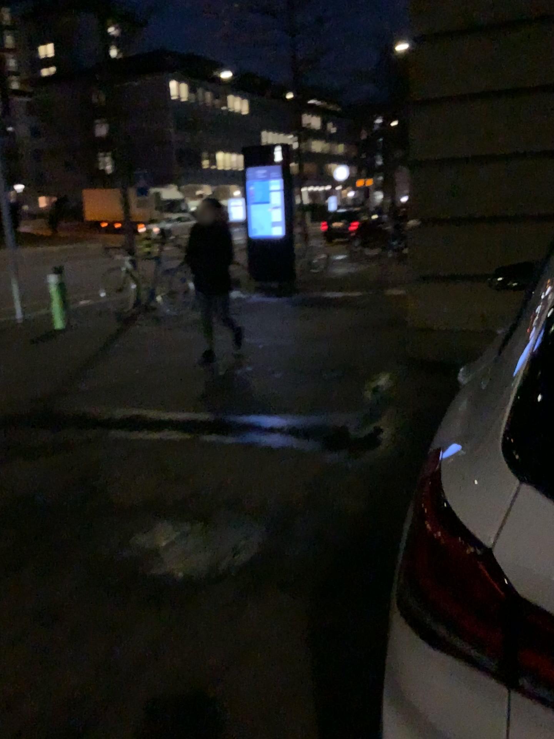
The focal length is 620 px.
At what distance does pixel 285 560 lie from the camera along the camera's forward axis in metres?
2.63

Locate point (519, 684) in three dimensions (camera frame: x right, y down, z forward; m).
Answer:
(0.31, 0.42, 0.80)

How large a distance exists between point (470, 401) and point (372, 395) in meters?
3.66

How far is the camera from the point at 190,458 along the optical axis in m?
3.71

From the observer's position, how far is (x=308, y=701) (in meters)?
1.87

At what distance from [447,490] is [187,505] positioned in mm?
2383

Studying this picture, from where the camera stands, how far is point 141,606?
2.34 meters

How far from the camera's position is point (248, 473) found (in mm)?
3514

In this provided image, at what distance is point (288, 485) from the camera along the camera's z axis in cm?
336

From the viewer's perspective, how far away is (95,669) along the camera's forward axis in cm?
202

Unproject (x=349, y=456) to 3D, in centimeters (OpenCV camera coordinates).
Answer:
(45, 57, 375)

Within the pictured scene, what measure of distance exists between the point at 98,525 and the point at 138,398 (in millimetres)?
1985

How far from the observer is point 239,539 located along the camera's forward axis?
280cm

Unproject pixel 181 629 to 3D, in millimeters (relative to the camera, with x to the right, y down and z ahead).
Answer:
(-335, 955, 2207)

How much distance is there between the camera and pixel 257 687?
6.33 feet
